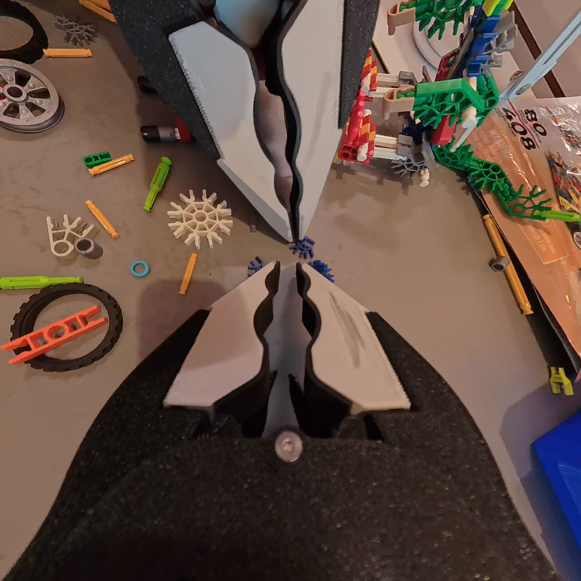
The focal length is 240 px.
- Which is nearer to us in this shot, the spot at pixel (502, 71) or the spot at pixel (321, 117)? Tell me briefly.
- The spot at pixel (321, 117) is nearer.
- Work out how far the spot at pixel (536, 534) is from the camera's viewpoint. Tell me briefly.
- Roughly 6.3 inches from the viewpoint.
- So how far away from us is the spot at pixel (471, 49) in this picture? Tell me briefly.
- About 5.0 inches.
